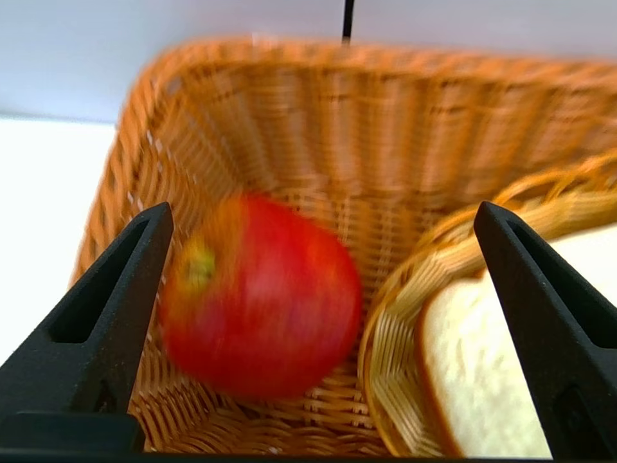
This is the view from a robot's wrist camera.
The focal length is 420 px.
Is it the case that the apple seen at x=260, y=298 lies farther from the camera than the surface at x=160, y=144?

no

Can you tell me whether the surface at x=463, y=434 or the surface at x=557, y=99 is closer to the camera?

surface at x=463, y=434

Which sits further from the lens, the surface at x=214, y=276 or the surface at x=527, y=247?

surface at x=214, y=276

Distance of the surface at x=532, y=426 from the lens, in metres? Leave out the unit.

0.137

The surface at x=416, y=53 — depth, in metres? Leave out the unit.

0.172

